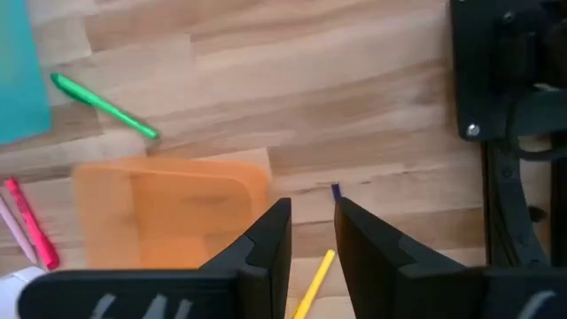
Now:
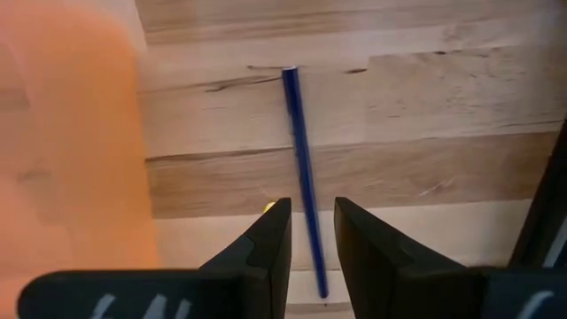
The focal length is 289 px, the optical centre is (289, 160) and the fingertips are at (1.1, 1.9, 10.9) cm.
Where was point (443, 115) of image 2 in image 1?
[414, 201]
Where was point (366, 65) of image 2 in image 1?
[369, 179]
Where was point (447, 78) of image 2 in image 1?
[411, 183]
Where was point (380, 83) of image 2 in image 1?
[378, 187]
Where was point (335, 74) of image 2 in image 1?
[356, 184]
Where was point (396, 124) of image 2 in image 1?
[390, 206]
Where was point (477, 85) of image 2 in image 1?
[428, 186]
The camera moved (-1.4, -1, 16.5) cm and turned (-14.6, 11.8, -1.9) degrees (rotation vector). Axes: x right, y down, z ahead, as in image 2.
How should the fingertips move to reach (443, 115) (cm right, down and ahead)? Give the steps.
Same point in image 1: (414, 201)
Lens distortion: small
With the camera's turn undone = (414, 201) rotated by (14.6, -11.8, 1.9) degrees = (348, 129)
Parallax in x = 348 − 443 = -95 px
Pixels from centre = 348 − 289 = 59 px
Depth = (focal length × move right − pixels from centre × move ahead) / parallax = (289 × (-1.4) − 59 × 16.5) / (-95) = (-404.6 − 973.5) / (-95) = -1378.1 / (-95) = 14.5 cm
Right of the camera = (x − centre x) × depth / focal length = (443 − 289) × 14.5 / 289 = 7.7 cm
Down from the camera = (y − centre y) × depth / focal length = (115 − 160) × 14.5 / 289 = -2.3 cm
Offset = (right, down, depth) − fingertips = (7.7, -2.3, 14.5) − (1.1, 1.9, 10.9) = (6.6, -4.2, 3.6) cm
If I closed now, would that point be between the fingertips? no
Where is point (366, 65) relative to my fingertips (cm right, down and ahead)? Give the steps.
Same point in image 1: (369, 179)
Lens distortion: small
With the camera's turn undone = (369, 179) rotated by (14.6, -11.8, 1.9) degrees = (309, 107)
Parallax in x = 309 − 366 = -57 px
Pixels from centre = 309 − 289 = 20 px
Depth = (focal length × move right − pixels from centre × move ahead) / parallax = (289 × (-1.4) − 20 × 16.5) / (-57) = (-404.6 − 330) / (-57) = -734.6 / (-57) = 12.9 cm
Right of the camera = (x − centre x) × depth / focal length = (366 − 289) × 12.9 / 289 = 3.4 cm
Down from the camera = (y − centre y) × depth / focal length = (65 − 160) × 12.9 / 289 = -4.2 cm
Offset = (right, down, depth) − fingertips = (3.4, -4.2, 12.9) − (1.1, 1.9, 10.9) = (2.3, -6.1, 2.0) cm
If I closed now, would that point be between the fingertips? no
